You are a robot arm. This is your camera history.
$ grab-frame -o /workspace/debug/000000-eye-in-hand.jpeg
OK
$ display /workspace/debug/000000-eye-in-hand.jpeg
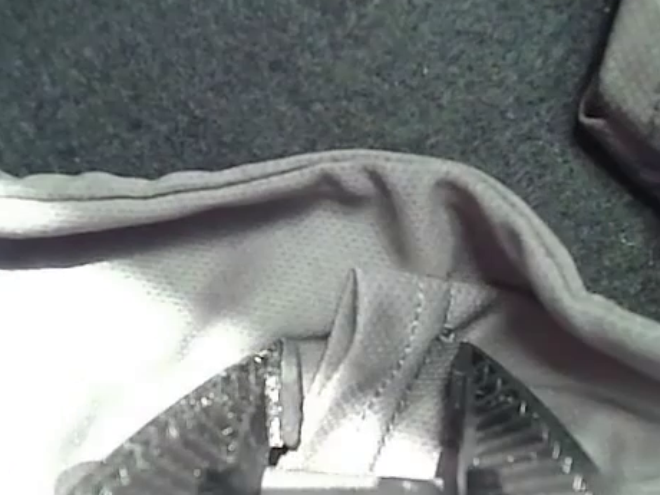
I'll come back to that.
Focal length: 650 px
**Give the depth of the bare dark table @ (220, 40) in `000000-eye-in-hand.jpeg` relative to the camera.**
approx. 5.5 inches

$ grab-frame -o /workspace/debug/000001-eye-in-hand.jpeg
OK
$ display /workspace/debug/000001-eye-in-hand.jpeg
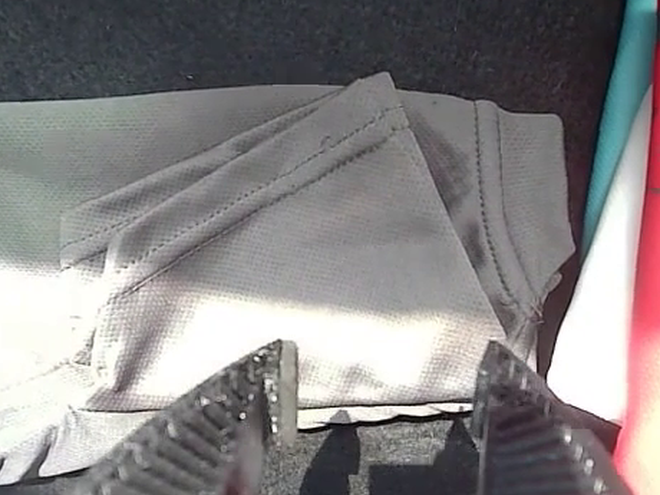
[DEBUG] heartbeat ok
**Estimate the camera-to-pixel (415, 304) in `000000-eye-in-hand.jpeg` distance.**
approx. 5.5 inches

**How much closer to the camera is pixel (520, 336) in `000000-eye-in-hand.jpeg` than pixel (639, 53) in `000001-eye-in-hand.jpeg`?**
2.8 inches

